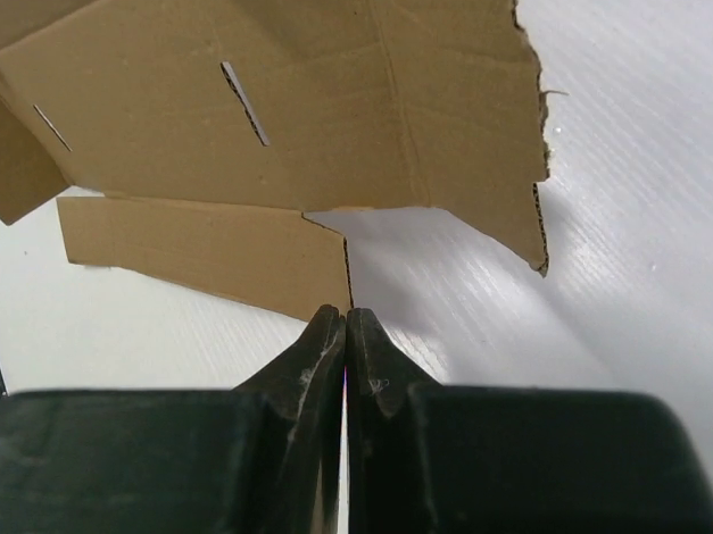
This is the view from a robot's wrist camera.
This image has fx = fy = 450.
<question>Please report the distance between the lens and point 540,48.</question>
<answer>The camera is 0.186 meters from point 540,48.</answer>
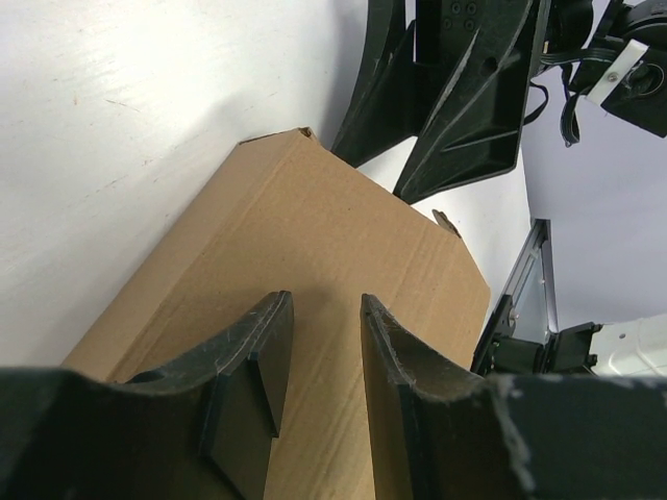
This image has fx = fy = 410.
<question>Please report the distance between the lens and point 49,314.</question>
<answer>The camera is 0.157 meters from point 49,314.</answer>
